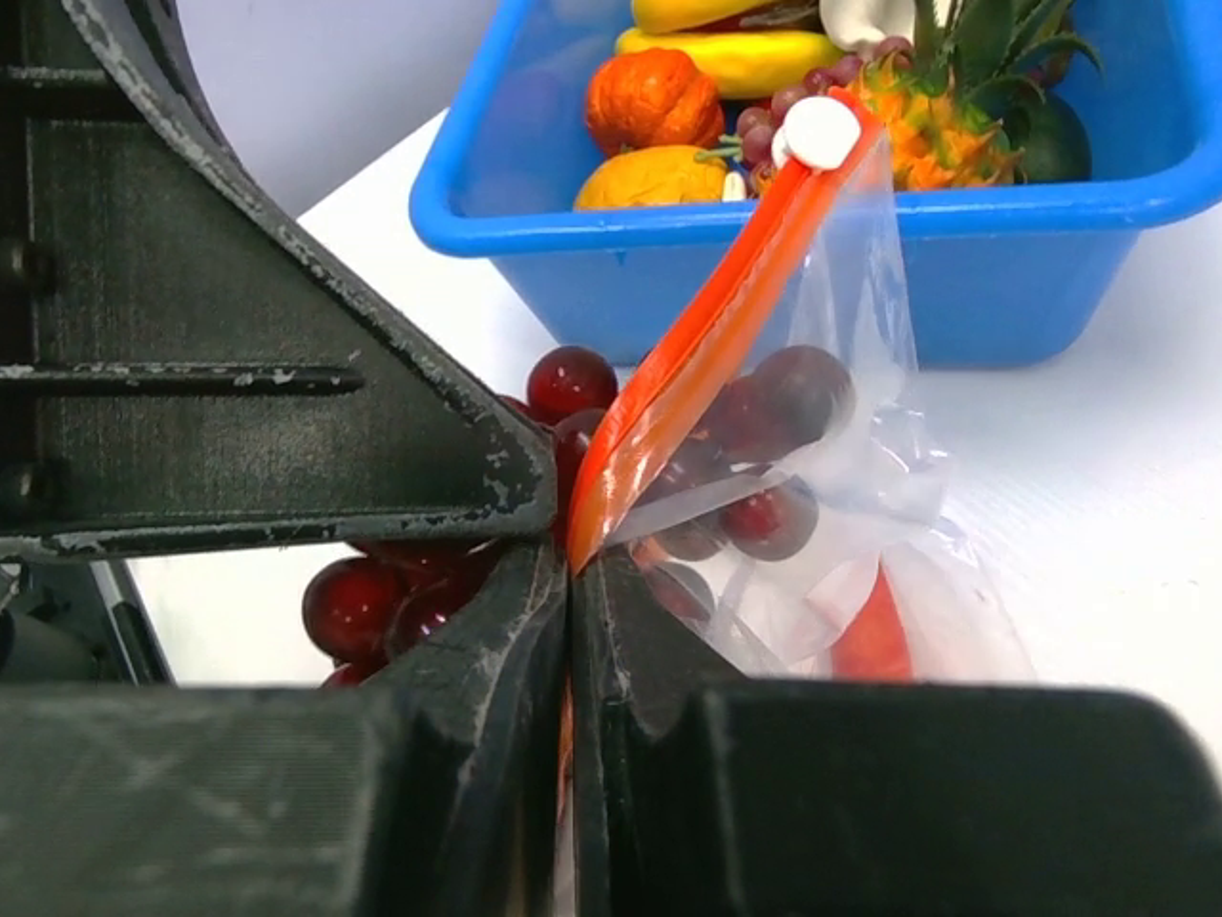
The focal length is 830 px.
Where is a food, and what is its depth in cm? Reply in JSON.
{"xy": [652, 106], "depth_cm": 43.7}
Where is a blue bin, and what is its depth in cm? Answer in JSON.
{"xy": [1012, 249], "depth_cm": 28.8}
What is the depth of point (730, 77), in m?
0.451
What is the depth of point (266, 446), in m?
0.118
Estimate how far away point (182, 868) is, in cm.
3.0
